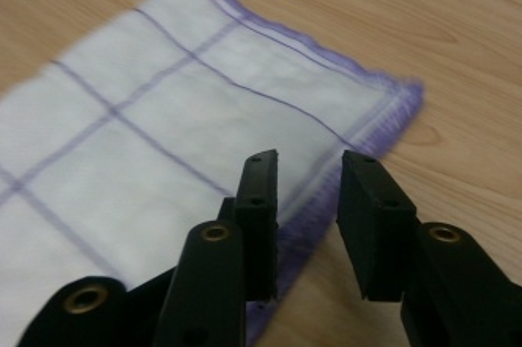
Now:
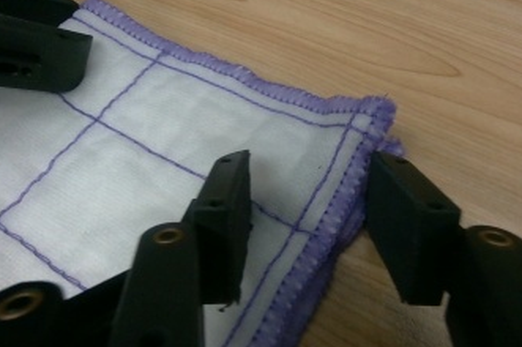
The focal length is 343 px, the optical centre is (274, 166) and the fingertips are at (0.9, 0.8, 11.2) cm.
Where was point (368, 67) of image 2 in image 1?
[389, 30]
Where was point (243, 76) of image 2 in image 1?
[307, 41]
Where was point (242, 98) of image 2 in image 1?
[304, 56]
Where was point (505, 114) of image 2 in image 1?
[486, 69]
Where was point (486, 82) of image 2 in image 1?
[474, 48]
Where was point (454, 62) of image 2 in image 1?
[452, 33]
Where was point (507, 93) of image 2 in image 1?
[488, 56]
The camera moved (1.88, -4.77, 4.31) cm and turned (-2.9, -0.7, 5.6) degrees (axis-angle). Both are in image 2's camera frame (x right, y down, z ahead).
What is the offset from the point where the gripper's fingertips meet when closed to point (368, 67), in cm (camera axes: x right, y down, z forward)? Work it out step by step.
In image 1: (389, 30)
Lens distortion: small
Without the rotation = (389, 30) rotated by (2.9, 0.7, -5.6) degrees = (381, -2)
Shift in y = -2 - 67 = -69 px
Pixels from centre = -2 - 166 = -168 px
Depth = (focal length * move down - pixels from centre * move ahead) / shift = (343 * (-4.77) - (-168) * 4.31) / (-69) = (-1636.11 - (-724.08)) / (-69) = -912.03 / (-69) = 13.2 cm
Right of the camera = (x - centre x) * depth / focal length = (368 - 274) * 13.2 / 343 = 3.6 cm
Down from the camera = (y - centre y) * depth / focal length = (67 - 166) * 13.2 / 343 = -3.8 cm
From the fingertips = (right, down, depth) - fingertips = (3.6, -3.8, 13.2) - (0.9, 0.8, 11.2) = (2.7, -4.6, 2.0) cm
If I closed now, would that point be between the fingertips? no
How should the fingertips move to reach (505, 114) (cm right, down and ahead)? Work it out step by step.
In image 1: (486, 69)
Lens distortion: small
Without the rotation = (486, 69) rotated by (2.9, 0.7, -5.6) degrees = (484, 28)
Shift in y = 28 - 114 = -86 px
Pixels from centre = 28 - 166 = -138 px
Depth = (focal length * move down - pixels from centre * move ahead) / shift = (343 * (-4.77) - (-138) * 4.31) / (-86) = (-1636.11 - (-594.78)) / (-86) = -1041.33 / (-86) = 12.1 cm
Right of the camera = (x - centre x) * depth / focal length = (505 - 274) * 12.1 / 343 = 8.1 cm
Down from the camera = (y - centre y) * depth / focal length = (114 - 166) * 12.1 / 343 = -1.8 cm
From the fingertips = (right, down, depth) - fingertips = (8.1, -1.8, 12.1) - (0.9, 0.8, 11.2) = (7.2, -2.6, 0.9) cm
If I closed now, would that point be between the fingertips? no
